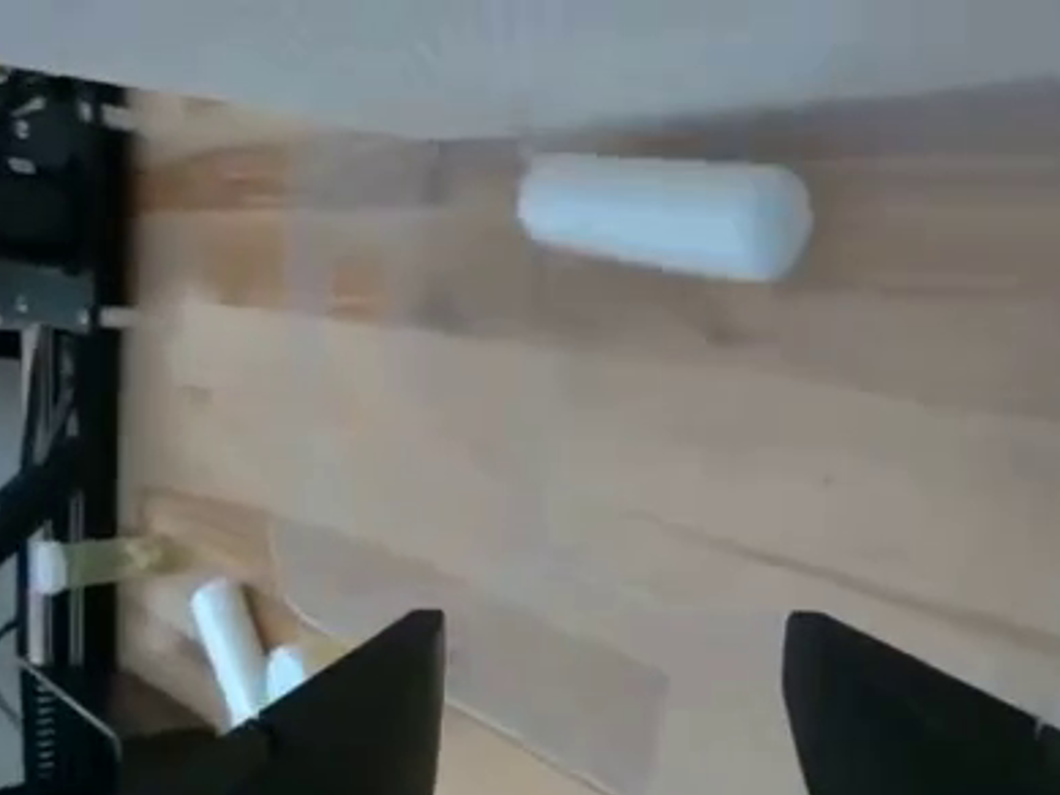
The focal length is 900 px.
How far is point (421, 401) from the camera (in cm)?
32.6
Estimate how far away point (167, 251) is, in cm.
46.5
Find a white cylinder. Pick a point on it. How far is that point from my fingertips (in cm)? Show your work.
Where the fingertips would meet: pixel (616, 648), depth ≈ 10.9 cm
White cylinder: pixel (679, 216), depth ≈ 20.7 cm
Ahead = object depth - fingertip depth = 20.7 - 10.9 = 9.8 cm
Right of the fingertips ≈ 2.4 cm
Down from the fingertips ≈ -8.4 cm
Distance = √(ahead² + right² + down²) = √(9.8² + 2.4² + (-8.4)²) = 13.1 cm
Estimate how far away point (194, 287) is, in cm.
44.5
